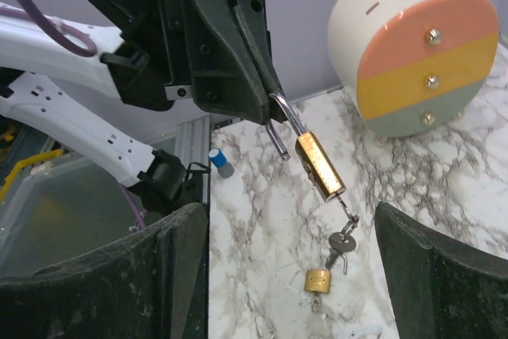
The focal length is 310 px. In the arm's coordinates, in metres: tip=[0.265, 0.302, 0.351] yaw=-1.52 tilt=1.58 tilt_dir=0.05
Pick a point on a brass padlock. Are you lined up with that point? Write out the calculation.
Brass padlock: pixel (319, 165)
Going straight down, the gripper lands: below the picture
Gap right in the picture ≈ 0.018 m
Gap up in the picture ≈ 0.013 m
Picture right, in the arm's axes = (cos(yaw), sin(yaw)) = (cos(-1.52), sin(-1.52)) = (0.051, -0.999)
Picture up, in the arm's axes = (-sin(yaw), cos(yaw)) = (0.999, 0.051)
Move = gap right × picture right + gap up × picture up = 0.018 × (0.051, -0.999) + 0.013 × (0.999, 0.051) = (0.014, -0.017) m
Target = tip + move = (0.265, 0.302) + (0.014, -0.017) = (0.279, 0.285) m
Distance to move = √(0.014² + (-0.017)²) = 0.022 m
Lined up (within 0.02 m)? 0.022 ≥ 0.02, so no
